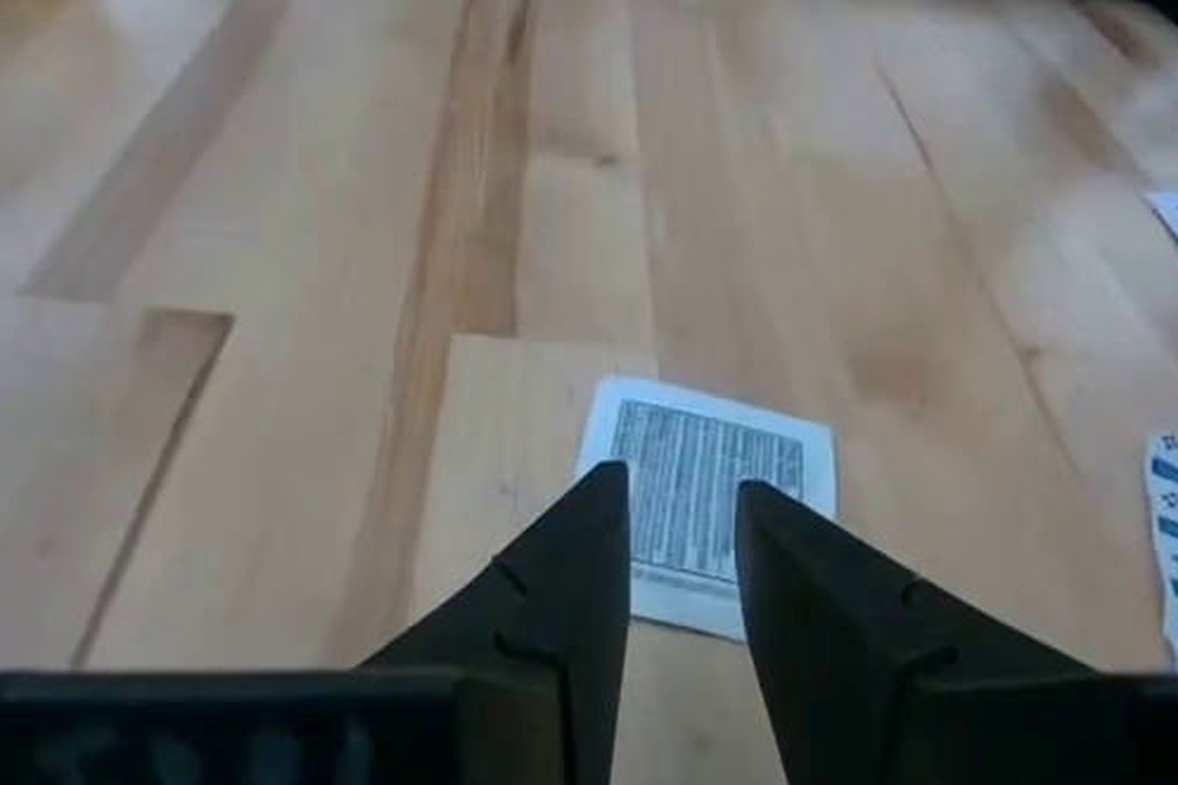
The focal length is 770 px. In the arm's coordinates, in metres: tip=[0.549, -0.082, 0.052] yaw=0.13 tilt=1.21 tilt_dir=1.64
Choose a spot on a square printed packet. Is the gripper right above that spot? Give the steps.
Square printed packet: pixel (709, 496)
Going straight down, the gripper lands at: (646, 609)
Offset right in the image ≈ 0.013 m
Offset up in the image ≈ 0.023 m
Image right, in the arm's axes = (cos(yaw), sin(yaw)) = (cos(0.13), sin(0.13)) = (0.992, 0.130)
Image up, in the arm's axes = (-sin(yaw), cos(yaw)) = (-0.130, 0.992)
Move = offset right · image right + offset up · image up = 0.013 · (0.992, 0.130) + 0.023 · (-0.130, 0.992) = (0.010, 0.025) m
Goal = tip + move = (0.549, -0.082) + (0.010, 0.025) = (0.559, -0.057) m
Distance to move = √(0.010² + 0.025²) = 0.027 m
Lined up (within 0.02 m)? 0.027 ≥ 0.02, so no
